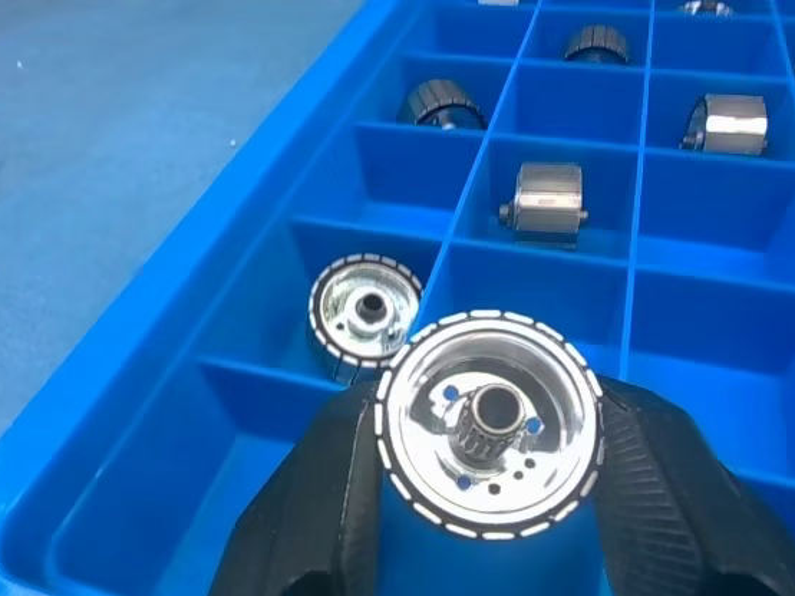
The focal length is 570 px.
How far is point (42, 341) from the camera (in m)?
0.212
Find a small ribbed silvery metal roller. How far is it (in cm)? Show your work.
Position in the image: (726, 122)
Opposite edges: (689, 120), (766, 126)
Apparent span = sqrt((766 - 689)^2 + (126 - 120)^2) = 77 px
Actual span ≈ 2.6 cm
Distance from the camera = focal length * actual span / apparent span = 570 * 2.6 / 77 = 19.2 cm
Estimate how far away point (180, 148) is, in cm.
28.8
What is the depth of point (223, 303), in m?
0.146
